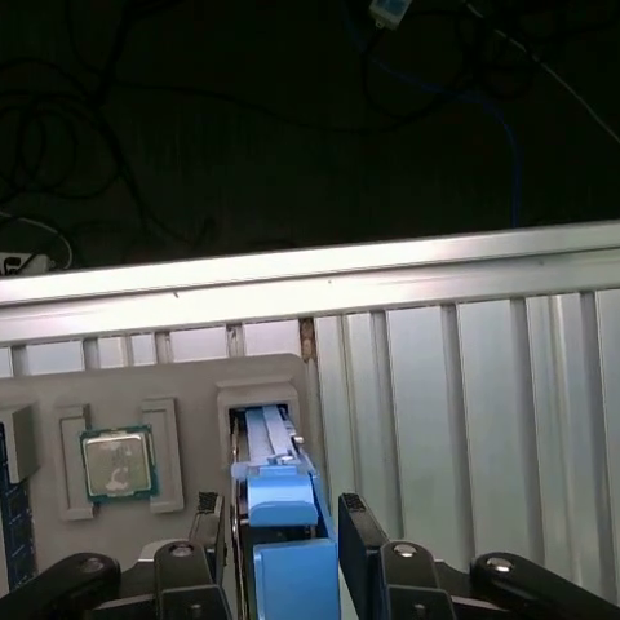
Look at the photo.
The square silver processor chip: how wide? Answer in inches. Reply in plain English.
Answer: Approximately 1.4 inches.
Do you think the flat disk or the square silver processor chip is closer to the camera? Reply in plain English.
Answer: The closer one is the flat disk.
